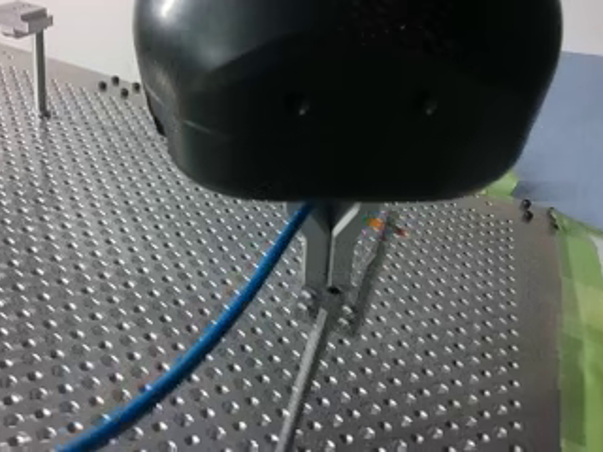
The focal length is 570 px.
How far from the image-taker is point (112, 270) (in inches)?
16.53

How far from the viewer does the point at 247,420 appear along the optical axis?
12.94 inches

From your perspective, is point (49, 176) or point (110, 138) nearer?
point (49, 176)

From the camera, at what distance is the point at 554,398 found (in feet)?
1.309

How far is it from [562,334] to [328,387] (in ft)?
0.715

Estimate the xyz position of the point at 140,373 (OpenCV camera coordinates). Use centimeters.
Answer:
(-9.9, 9.1, 34.7)

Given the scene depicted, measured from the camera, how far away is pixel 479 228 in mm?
597

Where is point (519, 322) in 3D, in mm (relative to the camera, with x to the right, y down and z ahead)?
(176, 79, 467)

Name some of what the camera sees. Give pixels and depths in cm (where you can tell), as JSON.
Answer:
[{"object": "thin post", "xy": [309, 362], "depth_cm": 27.1}, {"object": "blue cable", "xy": [228, 315]}]

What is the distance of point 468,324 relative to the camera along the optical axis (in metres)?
0.452

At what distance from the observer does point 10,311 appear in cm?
36.5

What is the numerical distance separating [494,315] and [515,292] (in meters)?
0.049

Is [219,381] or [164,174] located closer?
[219,381]

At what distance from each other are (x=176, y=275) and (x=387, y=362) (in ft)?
0.550

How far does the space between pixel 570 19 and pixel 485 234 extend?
0.594 m

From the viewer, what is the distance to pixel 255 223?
51.8 centimetres

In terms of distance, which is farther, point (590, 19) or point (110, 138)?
point (590, 19)

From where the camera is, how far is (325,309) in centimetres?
25.0
